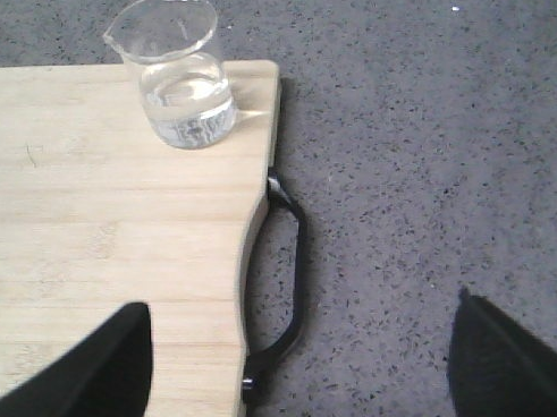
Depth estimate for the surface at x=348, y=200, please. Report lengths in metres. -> Close to 0.277 metres.
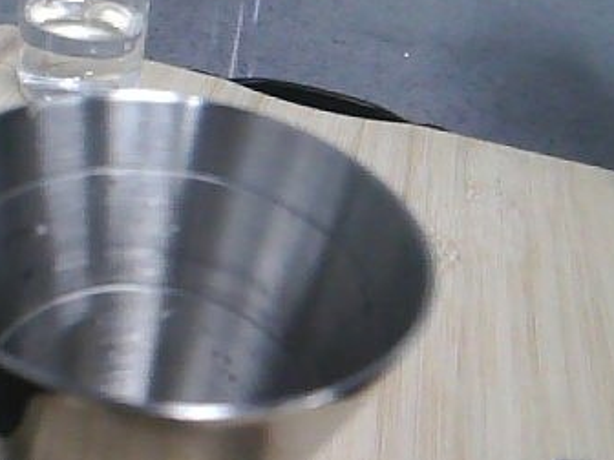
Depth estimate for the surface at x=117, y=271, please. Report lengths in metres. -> Close to 0.102 metres.
